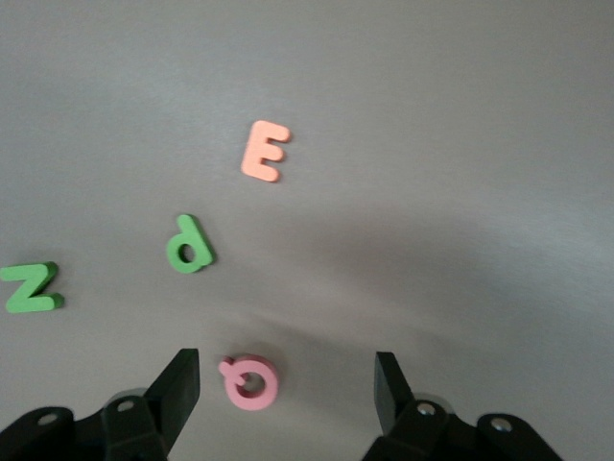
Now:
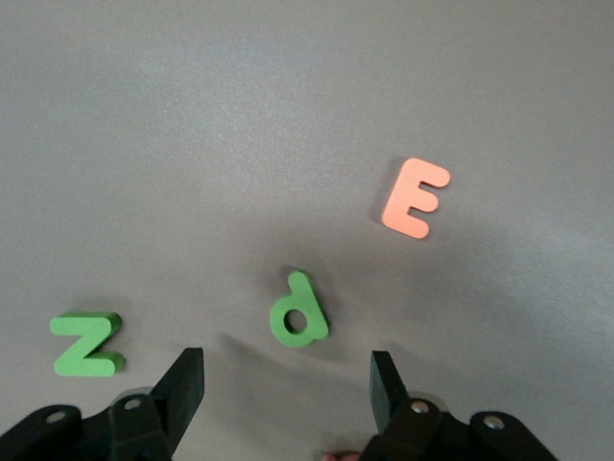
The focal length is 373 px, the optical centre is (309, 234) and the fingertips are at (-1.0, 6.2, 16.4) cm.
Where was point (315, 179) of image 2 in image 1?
[192, 143]
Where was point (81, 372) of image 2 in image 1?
[27, 308]
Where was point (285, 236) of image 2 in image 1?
[174, 189]
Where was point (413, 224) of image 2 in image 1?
[265, 170]
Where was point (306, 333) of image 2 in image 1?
[195, 262]
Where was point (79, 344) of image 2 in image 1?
[24, 286]
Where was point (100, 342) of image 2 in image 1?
[40, 284]
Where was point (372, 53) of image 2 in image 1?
[225, 42]
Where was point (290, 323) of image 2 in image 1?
[183, 254]
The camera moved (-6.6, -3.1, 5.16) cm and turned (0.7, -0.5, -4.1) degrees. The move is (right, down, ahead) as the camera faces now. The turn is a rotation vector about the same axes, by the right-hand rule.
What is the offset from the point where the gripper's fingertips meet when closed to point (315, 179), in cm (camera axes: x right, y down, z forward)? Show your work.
In image 1: (192, 143)
Lens distortion: small
Without the rotation = (192, 143) rotated by (-0.7, 0.5, 4.1) degrees = (203, 140)
Parallax in x = 203 − 315 = -112 px
Pixels from centre = 203 − 309 = -106 px
Depth = (focal length × move right − pixels from centre × move ahead) ÷ parallax = (373 × (-6.6) − (-106) × 5.16) ÷ (-112) = (-2461.8 − (-546.96)) ÷ (-112) = -1914.84 ÷ (-112) = 17.1 cm
Right of the camera = (x − centre x) × depth ÷ focal length = (315 − 309) × 17.1 ÷ 373 = 0.3 cm
Down from the camera = (y − centre y) × depth ÷ focal length = (179 − 234) × 17.1 ÷ 373 = -2.5 cm
Offset = (right, down, depth) − fingertips = (0.3, -2.5, 17.1) − (-1.0, 6.2, 16.4) = (1.3, -8.7, 0.7) cm
Between the fingers? no
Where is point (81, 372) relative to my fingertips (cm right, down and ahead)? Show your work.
In image 1: (27, 308)
Lens distortion: small
Without the rotation = (27, 308) rotated by (-0.7, 0.5, 4.1) degrees = (27, 292)
Parallax in y = 292 − 372 = -80 px
Pixels from centre = 292 − 234 = 58 px
Depth = (focal length × move down − pixels from centre × move ahead) ÷ parallax = (373 × (-3.1) − 58 × 5.16) ÷ (-80) = (-1156.3 − 299.28) ÷ (-80) = -1455.58 ÷ (-80) = 18.2 cm
Right of the camera ≈ -11.3 cm
Down from the camera ≈ 6.8 cm
Offset = (right, down, depth) − fingertips = (-11.3, 6.8, 18.2) − (-1.0, 6.2, 16.4) = (-10.3, 0.6, 1.8) cm
Between the fingers? no
